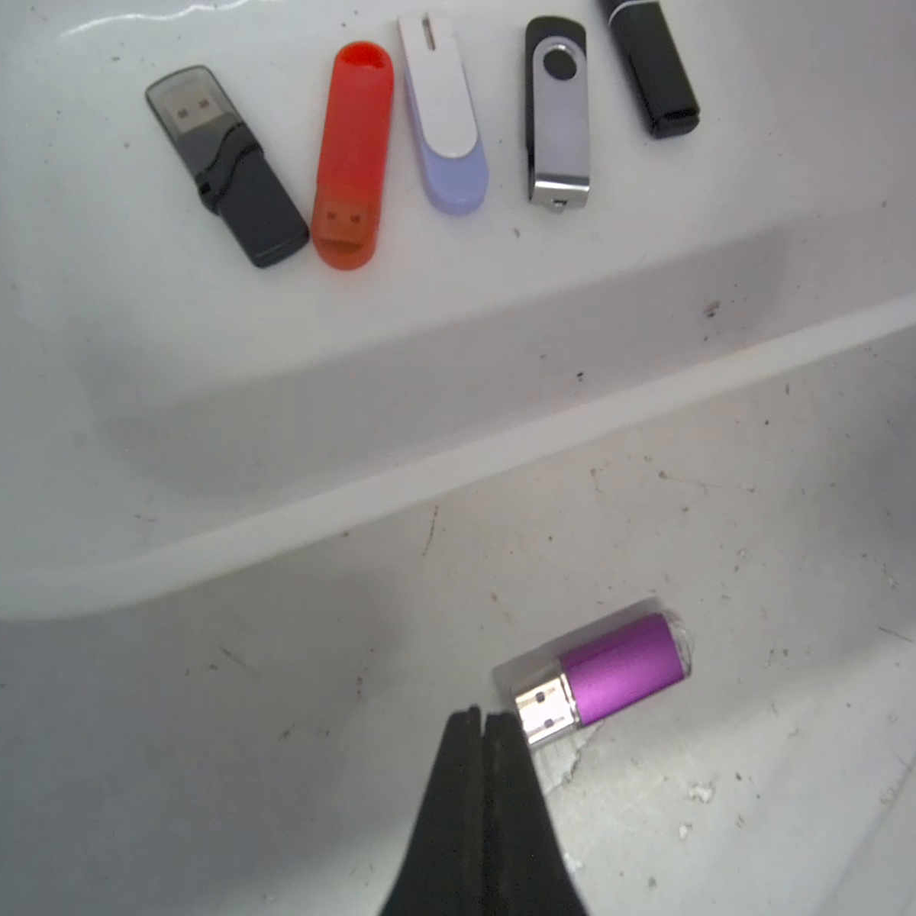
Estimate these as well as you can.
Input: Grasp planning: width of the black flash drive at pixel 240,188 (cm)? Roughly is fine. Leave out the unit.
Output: 2
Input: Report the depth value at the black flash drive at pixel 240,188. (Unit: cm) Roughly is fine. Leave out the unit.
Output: 14
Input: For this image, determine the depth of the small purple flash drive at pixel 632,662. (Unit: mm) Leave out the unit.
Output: 136
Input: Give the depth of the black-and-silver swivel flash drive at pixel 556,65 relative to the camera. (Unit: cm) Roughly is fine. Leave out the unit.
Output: 16
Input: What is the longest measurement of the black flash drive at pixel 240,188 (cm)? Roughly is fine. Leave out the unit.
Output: 6
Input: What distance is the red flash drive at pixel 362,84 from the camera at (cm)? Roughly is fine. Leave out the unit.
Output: 15
